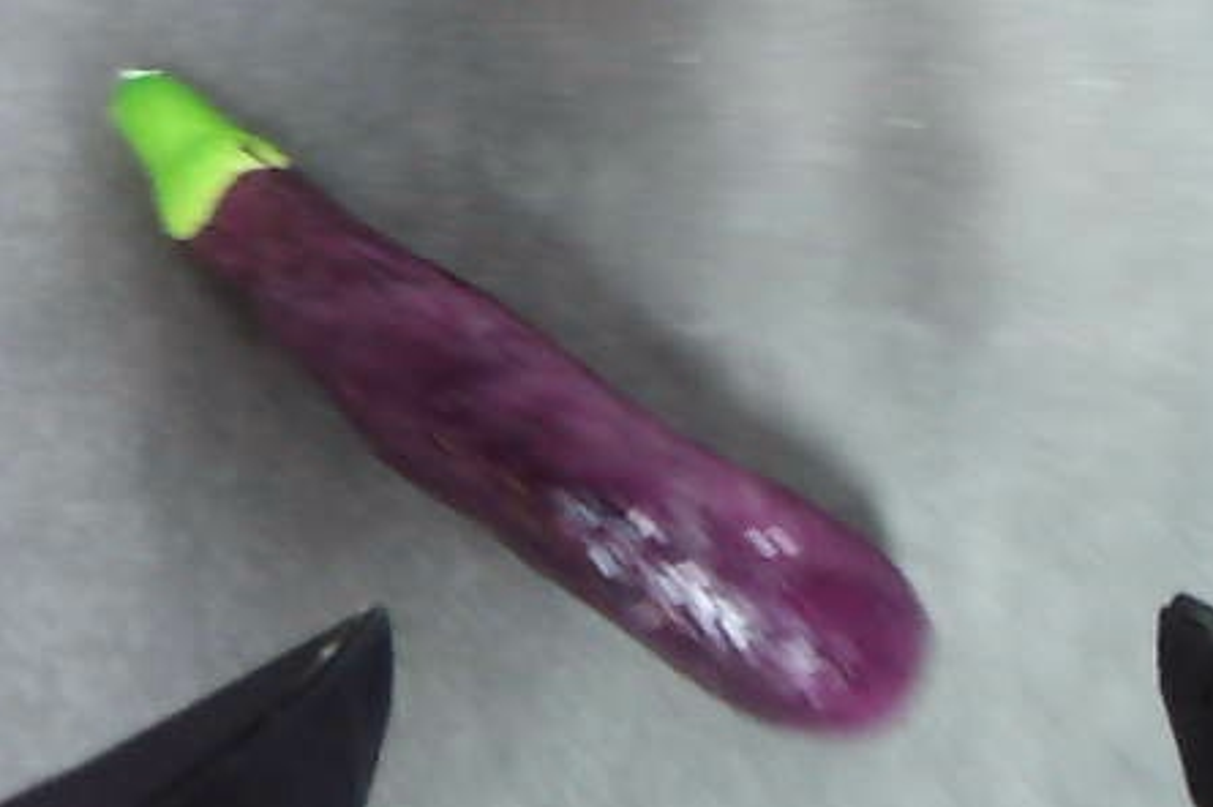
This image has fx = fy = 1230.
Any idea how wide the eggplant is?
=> Best guess: 3.3 cm.
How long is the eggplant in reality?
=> I'd put the eggplant at 15.6 cm.
